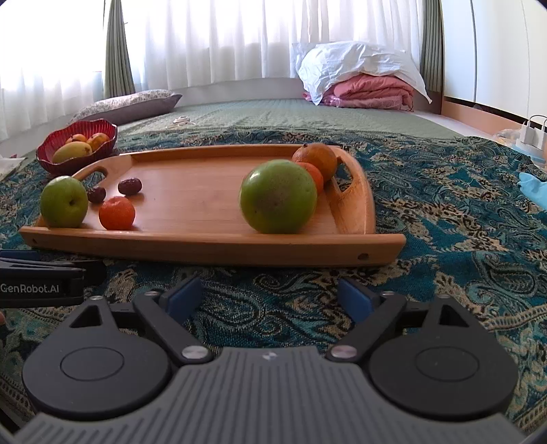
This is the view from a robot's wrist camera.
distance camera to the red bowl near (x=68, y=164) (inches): 15.6
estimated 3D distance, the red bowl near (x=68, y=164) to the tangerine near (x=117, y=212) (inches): 14.2
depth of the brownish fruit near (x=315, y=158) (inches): 10.1
